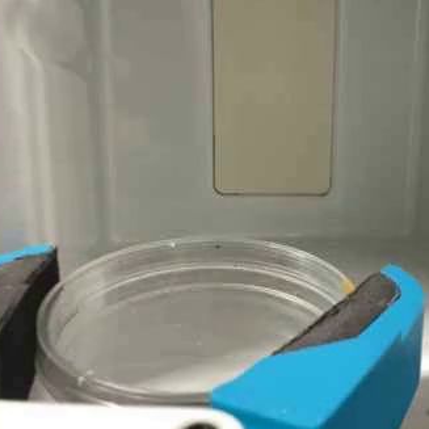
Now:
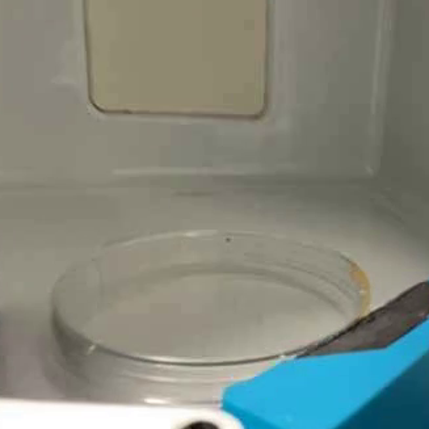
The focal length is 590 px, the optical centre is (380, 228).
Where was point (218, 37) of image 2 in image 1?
[299, 140]
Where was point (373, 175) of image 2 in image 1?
[409, 236]
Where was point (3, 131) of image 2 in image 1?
[153, 208]
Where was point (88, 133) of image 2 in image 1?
[209, 208]
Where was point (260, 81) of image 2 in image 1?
[327, 169]
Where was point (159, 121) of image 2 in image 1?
[257, 199]
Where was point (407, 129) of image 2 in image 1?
out of view
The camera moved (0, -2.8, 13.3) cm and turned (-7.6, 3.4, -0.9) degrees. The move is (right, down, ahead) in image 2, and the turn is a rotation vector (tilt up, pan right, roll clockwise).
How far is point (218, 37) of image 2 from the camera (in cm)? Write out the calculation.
Same point in image 1: (299, 140)
Lens distortion: small
Corrected for the turn = (299, 140) rotated by (7.6, -3.4, 0.9) degrees = (262, 55)
Disparity in x = 262 − 218 = 44 px
Pixels from centre = 262 − 380 = -118 px
Depth = (focal length × move right − pixels from centre × move ahead) / disparity = (590 × 0 − (-118) × 13.3) / 44 = (0 − (-1569.4)) / 44 = 1569.4 / 44 = 35.7 cm
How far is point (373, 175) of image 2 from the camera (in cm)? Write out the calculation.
Same point in image 1: (409, 236)
Lens distortion: small
Corrected for the turn = (409, 236) rotated by (7.6, -3.4, 0.9) degrees = (374, 158)
Disparity in y = 158 − 175 = -17 px
Pixels from centre = 158 − 228 = -70 px
Depth = (focal length × move down − pixels from centre × move ahead) / disparity = (590 × (-2.8) − (-70) × 13.3) / (-17) = (-1652 − (-931)) / (-17) = -721 / (-17) = 42.4 cm
